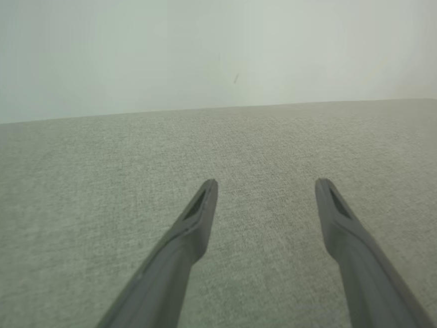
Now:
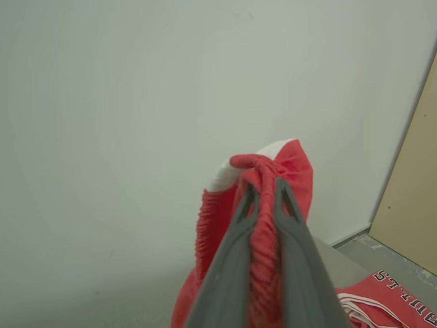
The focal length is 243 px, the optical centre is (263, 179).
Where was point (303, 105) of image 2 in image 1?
out of view
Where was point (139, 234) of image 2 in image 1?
[255, 56]
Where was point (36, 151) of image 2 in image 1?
out of view
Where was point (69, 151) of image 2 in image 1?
out of view
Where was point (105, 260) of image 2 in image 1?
[220, 79]
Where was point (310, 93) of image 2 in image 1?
out of view
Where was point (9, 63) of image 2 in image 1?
out of view
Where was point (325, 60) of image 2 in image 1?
out of view
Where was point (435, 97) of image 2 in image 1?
out of view
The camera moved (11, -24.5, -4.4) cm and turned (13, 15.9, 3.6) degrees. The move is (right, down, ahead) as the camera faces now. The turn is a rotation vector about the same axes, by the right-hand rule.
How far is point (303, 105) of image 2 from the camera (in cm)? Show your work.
Match in image 1: out of view, so can't triangulate
Depth by eye ≈ 70.3 cm
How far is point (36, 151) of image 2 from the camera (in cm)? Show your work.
Match in image 1: out of view, so can't triangulate
Depth by eye ≈ 36.5 cm
